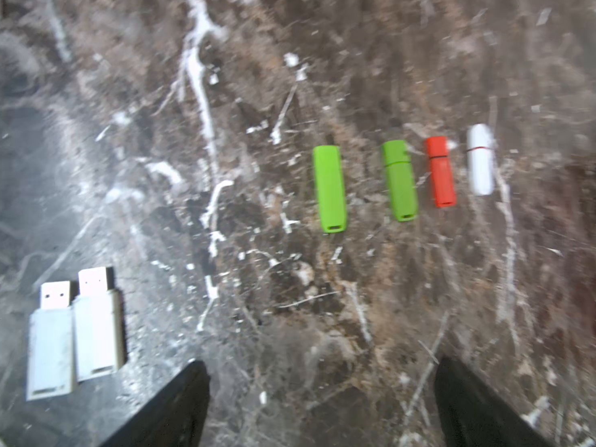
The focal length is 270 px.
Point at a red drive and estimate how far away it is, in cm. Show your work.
Location: (445, 195)
Opposite edges: (435, 137), (446, 206)
Size in pixels = sqrt((446 - 435)**2 + (206 - 137)**2) = 70 px
Real size ~ 5.5 cm
Depth = focal length * real size / size in pixels = 270 * 5.5 / 70 = 21.2 cm
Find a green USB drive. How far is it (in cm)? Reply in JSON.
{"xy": [329, 180], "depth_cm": 19.3}
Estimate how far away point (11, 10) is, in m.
0.153
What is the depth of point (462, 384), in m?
0.080
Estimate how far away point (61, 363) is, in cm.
14.1
